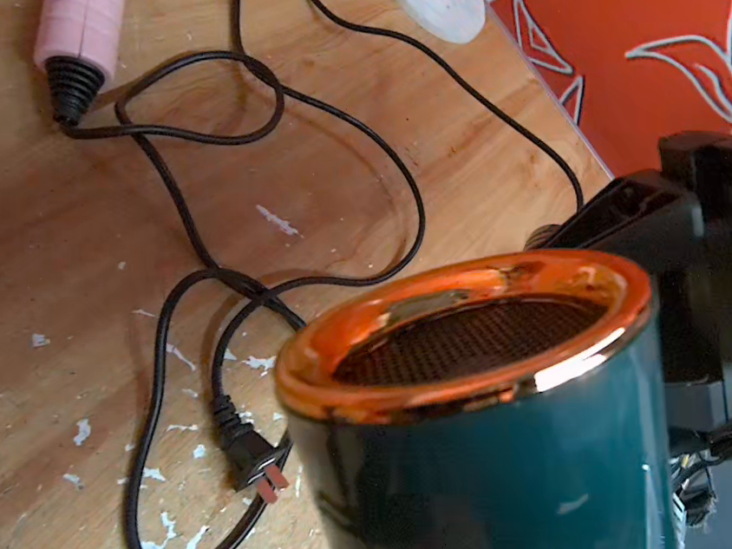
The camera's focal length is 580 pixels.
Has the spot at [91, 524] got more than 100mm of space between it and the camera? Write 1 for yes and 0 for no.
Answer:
1
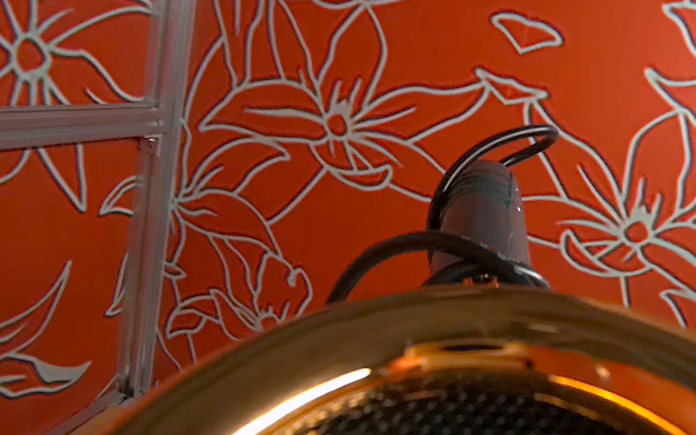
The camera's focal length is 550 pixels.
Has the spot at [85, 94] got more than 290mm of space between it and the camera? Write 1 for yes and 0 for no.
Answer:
1
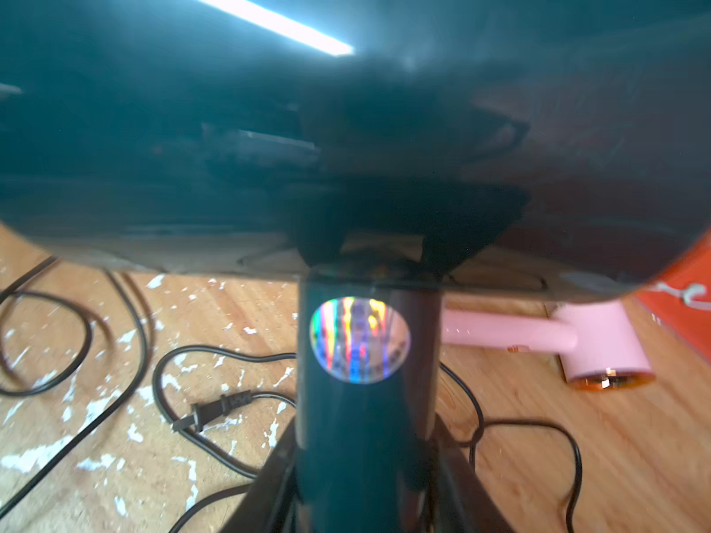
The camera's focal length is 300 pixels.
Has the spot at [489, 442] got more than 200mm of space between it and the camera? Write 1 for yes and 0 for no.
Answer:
1
